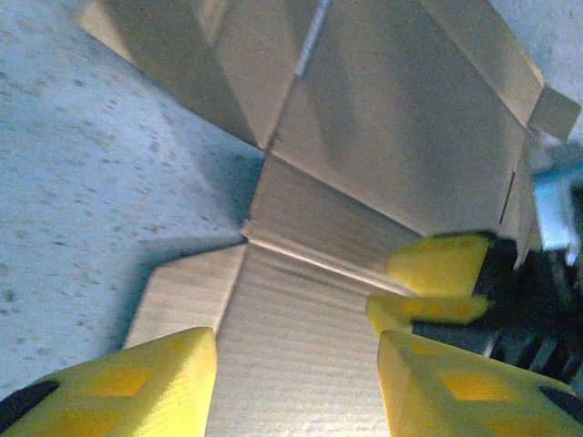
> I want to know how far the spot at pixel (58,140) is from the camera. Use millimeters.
145 millimeters.
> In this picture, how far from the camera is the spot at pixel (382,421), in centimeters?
28.4 centimeters.
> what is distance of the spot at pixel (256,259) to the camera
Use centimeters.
20.3 centimeters.
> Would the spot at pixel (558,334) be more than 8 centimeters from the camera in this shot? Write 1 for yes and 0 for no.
1
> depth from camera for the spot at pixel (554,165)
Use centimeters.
14.8 centimeters.
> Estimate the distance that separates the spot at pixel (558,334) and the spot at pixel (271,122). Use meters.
0.171 meters.
